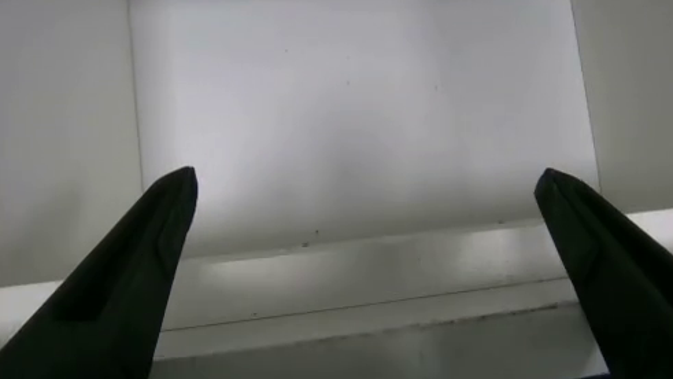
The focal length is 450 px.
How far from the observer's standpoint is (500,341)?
129 millimetres

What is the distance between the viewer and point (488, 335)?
0.425 feet

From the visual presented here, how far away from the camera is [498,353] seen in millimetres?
130

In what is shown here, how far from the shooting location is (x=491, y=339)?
13.0cm
